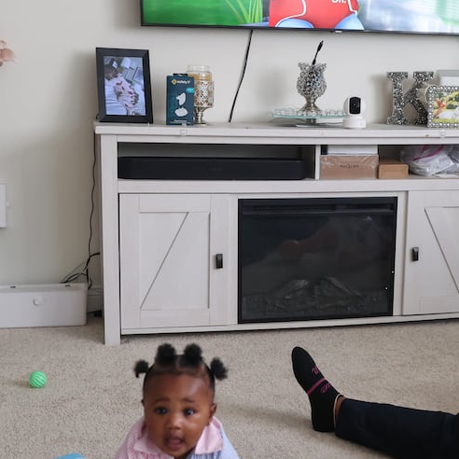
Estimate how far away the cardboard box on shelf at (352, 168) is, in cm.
334.4
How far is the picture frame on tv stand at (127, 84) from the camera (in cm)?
330.3
